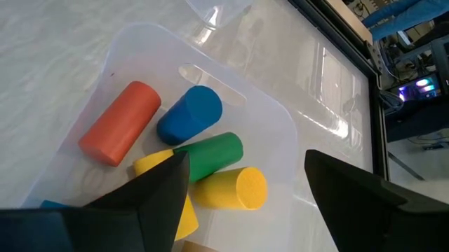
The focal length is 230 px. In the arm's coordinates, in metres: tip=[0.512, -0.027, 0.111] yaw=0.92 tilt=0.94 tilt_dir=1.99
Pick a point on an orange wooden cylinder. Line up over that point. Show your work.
Orange wooden cylinder: at (120, 122)
Where the gripper would land: (165, 193)
Offset right in the image ≈ -0.050 m
Offset up in the image ≈ 0.037 m
Image right, in the arm's axes = (cos(yaw), sin(yaw)) = (cos(0.92), sin(0.92)) = (0.606, 0.796)
Image up, in the arm's axes = (-sin(yaw), cos(yaw)) = (-0.796, 0.606)
Move = offset right × image right + offset up × image up = -0.050 × (0.606, 0.796) + 0.037 × (-0.796, 0.606) = (-0.060, -0.017) m
Goal = tip + move = (0.512, -0.027) + (-0.060, -0.017) = (0.452, -0.044) m
Distance to move = √((-0.060)² + (-0.017)²) = 0.062 m
Lined up before the move (within 0.02 m)? 0.062 ≥ 0.02, so no
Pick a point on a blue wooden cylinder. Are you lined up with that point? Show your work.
Blue wooden cylinder: at (189, 115)
Where the gripper would land: (165, 193)
Offset right in the image ≈ -0.012 m (measured parallel to the ground, though from here the point appears right of the landing spot)
Offset up in the image ≈ 0.041 m
Image right, in the arm's axes = (cos(yaw), sin(yaw)) = (cos(0.92), sin(0.92)) = (0.606, 0.796)
Image up, in the arm's axes = (-sin(yaw), cos(yaw)) = (-0.796, 0.606)
Move = offset right × image right + offset up × image up = -0.012 × (0.606, 0.796) + 0.041 × (-0.796, 0.606) = (-0.040, 0.015) m
Goal = tip + move = (0.512, -0.027) + (-0.040, 0.015) = (0.472, -0.012) m
Distance to move = √((-0.040)² + 0.015²) = 0.043 m
Lined up (within 0.02 m)? 0.043 ≥ 0.02, so no
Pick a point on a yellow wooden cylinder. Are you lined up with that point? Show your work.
Yellow wooden cylinder: at (230, 189)
Where the gripper would land: (165, 193)
Offset right in the image ≈ 0.025 m
Offset up in the image ≈ -0.003 m
Image right, in the arm's axes = (cos(yaw), sin(yaw)) = (cos(0.92), sin(0.92)) = (0.606, 0.796)
Image up, in the arm's axes = (-sin(yaw), cos(yaw)) = (-0.796, 0.606)
Move = offset right × image right + offset up × image up = 0.025 × (0.606, 0.796) + (-0.003) × (-0.796, 0.606) = (0.018, 0.018) m
Goal = tip + move = (0.512, -0.027) + (0.018, 0.018) = (0.530, -0.009) m
Distance to move = √(0.018² + 0.018²) = 0.025 m
Lined up (within 0.02 m)? 0.025 ≥ 0.02, so no
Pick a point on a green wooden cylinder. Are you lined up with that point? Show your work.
Green wooden cylinder: at (213, 155)
Where the gripper would land: (165, 193)
Offset right in the image ≈ 0.024 m
Offset up in the image ≈ 0.027 m
Image right, in the arm's axes = (cos(yaw), sin(yaw)) = (cos(0.92), sin(0.92)) = (0.606, 0.796)
Image up, in the arm's axes = (-sin(yaw), cos(yaw)) = (-0.796, 0.606)
Move = offset right × image right + offset up × image up = 0.024 × (0.606, 0.796) + 0.027 × (-0.796, 0.606) = (-0.007, 0.035) m
Goal = tip + move = (0.512, -0.027) + (-0.007, 0.035) = (0.505, 0.008) m
Distance to move = √((-0.007)² + 0.035²) = 0.036 m
Lined up (within 0.02 m)? 0.036 ≥ 0.02, so no
